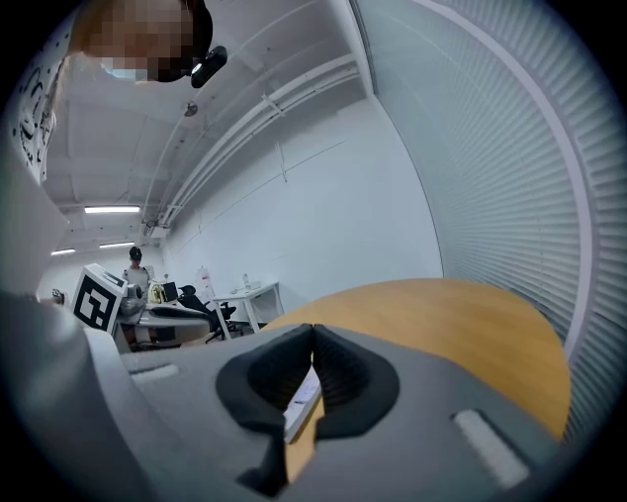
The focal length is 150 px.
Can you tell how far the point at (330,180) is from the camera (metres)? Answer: 1.62 meters, roughly.
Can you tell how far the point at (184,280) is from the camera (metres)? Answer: 3.54 meters, roughly.
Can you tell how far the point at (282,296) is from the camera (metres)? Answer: 2.07 meters, roughly.
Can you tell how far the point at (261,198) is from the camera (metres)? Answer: 2.06 meters, roughly.
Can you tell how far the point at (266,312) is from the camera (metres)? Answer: 2.22 meters, roughly.
